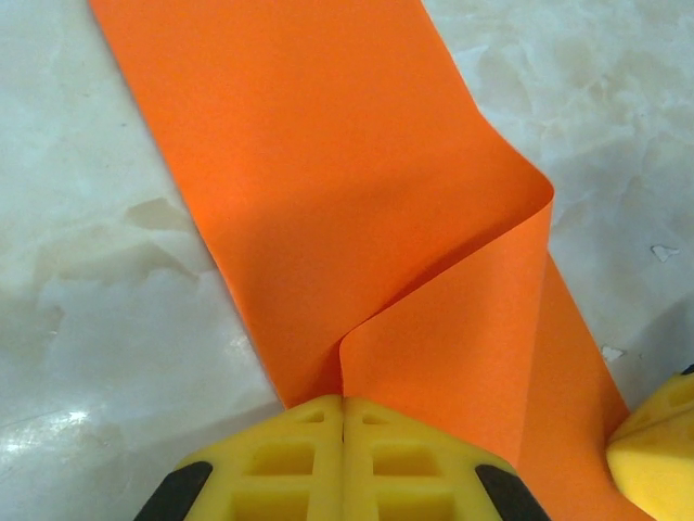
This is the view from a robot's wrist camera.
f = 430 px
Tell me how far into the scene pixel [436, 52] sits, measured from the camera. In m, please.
Close to 0.135 m.

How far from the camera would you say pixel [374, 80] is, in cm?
Roughly 12.2 cm.

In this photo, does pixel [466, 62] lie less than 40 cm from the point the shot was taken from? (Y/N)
Y

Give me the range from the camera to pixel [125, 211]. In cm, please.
The camera is 9.3 cm from pixel [125, 211].

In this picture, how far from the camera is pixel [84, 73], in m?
0.096 m, roughly.

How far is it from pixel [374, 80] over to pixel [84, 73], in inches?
About 2.9 in, straight-line.

